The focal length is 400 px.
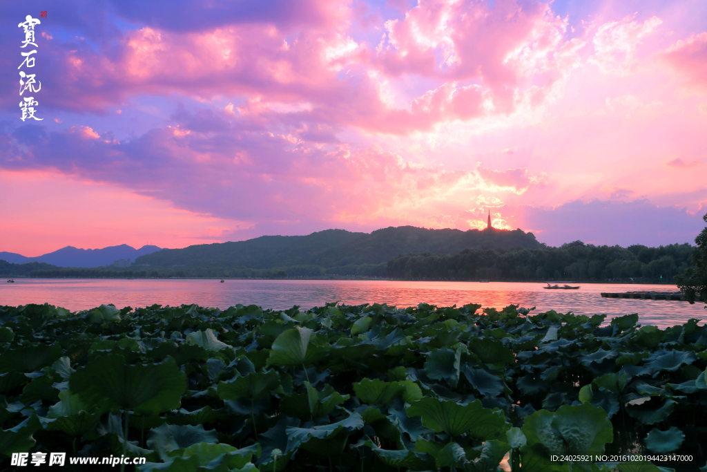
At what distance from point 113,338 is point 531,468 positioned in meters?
5.29

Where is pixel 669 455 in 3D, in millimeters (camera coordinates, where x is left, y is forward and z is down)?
(-2395, 3004, 1660)

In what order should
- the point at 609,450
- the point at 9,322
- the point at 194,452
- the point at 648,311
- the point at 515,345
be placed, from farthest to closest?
the point at 648,311 → the point at 9,322 → the point at 515,345 → the point at 609,450 → the point at 194,452

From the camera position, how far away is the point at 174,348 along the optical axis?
2.85 meters

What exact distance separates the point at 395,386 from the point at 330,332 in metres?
3.09

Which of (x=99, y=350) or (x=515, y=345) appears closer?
(x=99, y=350)

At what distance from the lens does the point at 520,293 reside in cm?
5488

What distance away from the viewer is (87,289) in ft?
203

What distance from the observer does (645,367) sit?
376 centimetres

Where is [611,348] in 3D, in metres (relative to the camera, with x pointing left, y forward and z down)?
(-3.02, 4.64, 1.32)

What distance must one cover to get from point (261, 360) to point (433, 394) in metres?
1.45

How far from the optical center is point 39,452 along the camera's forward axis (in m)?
2.08

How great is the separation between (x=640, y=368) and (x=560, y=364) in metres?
0.82

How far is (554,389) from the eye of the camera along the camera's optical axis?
4047 mm

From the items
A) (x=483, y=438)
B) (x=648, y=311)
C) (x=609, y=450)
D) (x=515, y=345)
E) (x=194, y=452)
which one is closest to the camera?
(x=194, y=452)

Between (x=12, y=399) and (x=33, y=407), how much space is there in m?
0.51

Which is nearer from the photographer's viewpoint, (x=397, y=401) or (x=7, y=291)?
(x=397, y=401)

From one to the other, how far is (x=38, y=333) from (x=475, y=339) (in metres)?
6.36

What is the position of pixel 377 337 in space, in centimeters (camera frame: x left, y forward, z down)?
(-27, 446, 114)

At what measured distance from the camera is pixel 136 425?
2.28 m

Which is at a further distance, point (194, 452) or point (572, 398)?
point (572, 398)

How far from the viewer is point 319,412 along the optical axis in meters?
2.44

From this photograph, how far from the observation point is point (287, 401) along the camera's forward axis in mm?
2430
